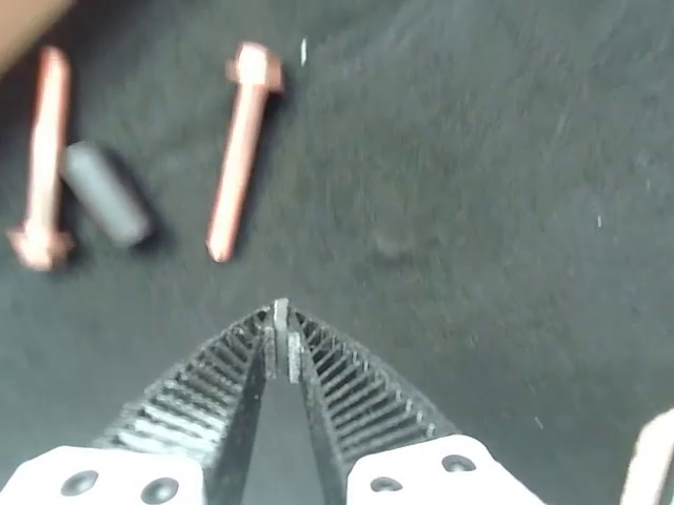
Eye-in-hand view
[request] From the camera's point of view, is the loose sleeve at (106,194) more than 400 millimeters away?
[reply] No
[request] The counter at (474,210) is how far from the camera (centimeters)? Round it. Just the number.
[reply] 18
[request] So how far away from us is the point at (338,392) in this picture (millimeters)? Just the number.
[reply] 100
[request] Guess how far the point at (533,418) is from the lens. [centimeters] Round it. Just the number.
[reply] 20
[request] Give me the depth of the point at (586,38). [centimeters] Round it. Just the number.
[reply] 17
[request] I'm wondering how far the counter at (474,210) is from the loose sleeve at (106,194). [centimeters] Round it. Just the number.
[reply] 13
